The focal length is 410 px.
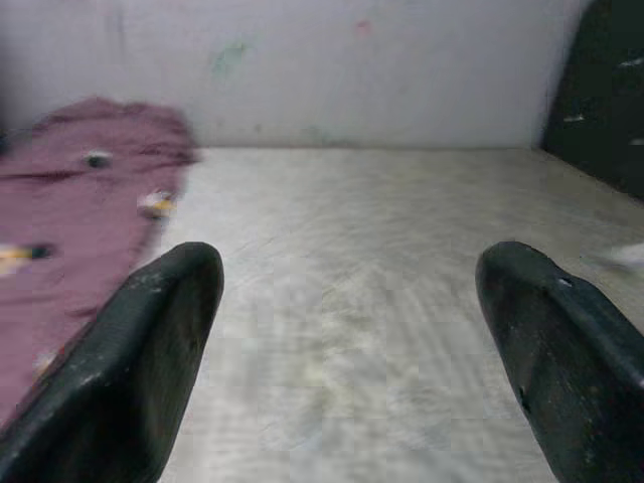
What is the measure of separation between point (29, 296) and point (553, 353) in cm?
78.4

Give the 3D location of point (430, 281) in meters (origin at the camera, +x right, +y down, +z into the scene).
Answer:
(0.196, 0.074, 0.764)

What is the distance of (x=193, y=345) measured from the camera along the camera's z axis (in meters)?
0.09

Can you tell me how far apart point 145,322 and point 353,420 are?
0.50 meters

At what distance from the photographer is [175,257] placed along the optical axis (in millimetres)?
85

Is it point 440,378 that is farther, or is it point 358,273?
point 358,273

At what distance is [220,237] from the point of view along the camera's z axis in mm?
863

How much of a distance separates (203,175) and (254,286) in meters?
0.53

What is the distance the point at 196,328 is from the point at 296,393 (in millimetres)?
489

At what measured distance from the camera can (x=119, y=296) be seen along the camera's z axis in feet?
0.23

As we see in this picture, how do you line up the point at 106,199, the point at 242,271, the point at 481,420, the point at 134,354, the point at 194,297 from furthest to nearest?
1. the point at 106,199
2. the point at 242,271
3. the point at 481,420
4. the point at 194,297
5. the point at 134,354

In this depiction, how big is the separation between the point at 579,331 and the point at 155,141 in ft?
4.03

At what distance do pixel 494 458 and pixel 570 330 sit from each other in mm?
496

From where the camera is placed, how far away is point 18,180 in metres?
0.96

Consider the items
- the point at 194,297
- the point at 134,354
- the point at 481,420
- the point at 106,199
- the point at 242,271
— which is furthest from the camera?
the point at 106,199

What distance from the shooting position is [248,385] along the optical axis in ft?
1.80

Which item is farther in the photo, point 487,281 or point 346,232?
point 346,232

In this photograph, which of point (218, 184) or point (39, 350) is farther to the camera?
point (218, 184)

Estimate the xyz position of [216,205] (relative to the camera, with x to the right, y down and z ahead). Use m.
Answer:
(-0.262, -0.086, 0.982)

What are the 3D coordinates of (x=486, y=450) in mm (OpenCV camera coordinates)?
(192, 248, 483)

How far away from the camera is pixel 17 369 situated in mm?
524

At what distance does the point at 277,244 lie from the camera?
84.9 cm

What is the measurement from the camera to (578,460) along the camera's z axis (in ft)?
0.22
